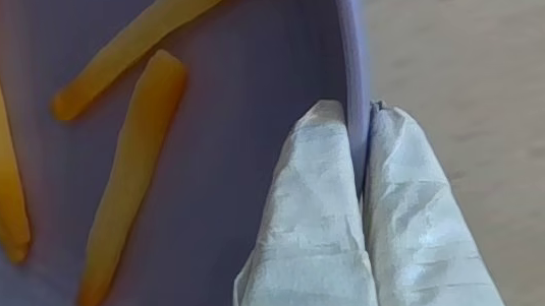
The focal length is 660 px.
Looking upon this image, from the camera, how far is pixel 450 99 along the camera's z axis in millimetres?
215

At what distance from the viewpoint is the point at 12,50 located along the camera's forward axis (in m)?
0.20

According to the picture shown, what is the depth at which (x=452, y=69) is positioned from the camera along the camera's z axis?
21.2 centimetres

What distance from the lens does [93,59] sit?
0.18 m

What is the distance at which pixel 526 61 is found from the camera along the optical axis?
0.677 feet

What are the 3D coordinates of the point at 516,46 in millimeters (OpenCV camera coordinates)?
(77, -34, 205)

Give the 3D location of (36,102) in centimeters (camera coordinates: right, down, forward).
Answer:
(-7.1, -1.5, 20.0)

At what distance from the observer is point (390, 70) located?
0.21 metres

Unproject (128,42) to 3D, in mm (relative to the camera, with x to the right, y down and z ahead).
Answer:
(-38, -29, 174)

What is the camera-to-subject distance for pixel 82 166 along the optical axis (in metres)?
0.19

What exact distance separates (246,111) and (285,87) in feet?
0.04

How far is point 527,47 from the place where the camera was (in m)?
0.20

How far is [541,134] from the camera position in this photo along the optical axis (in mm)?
213
